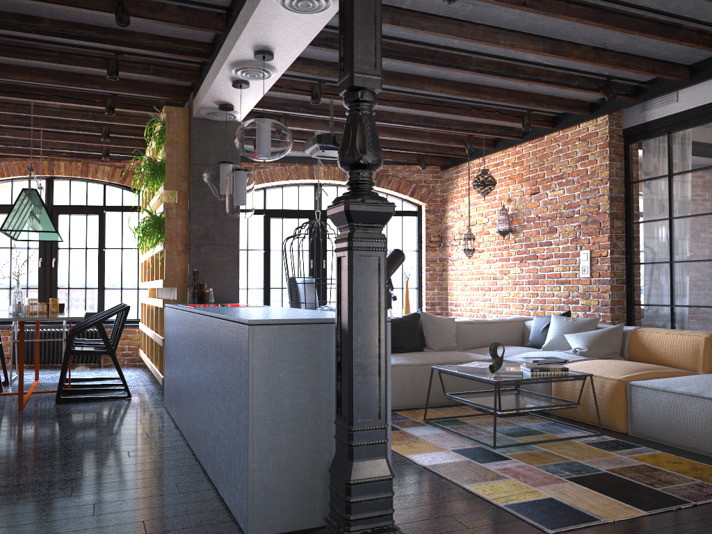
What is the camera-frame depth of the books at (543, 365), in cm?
406.3
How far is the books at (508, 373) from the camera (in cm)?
390.9
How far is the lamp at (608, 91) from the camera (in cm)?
511.2
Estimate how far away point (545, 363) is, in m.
4.036
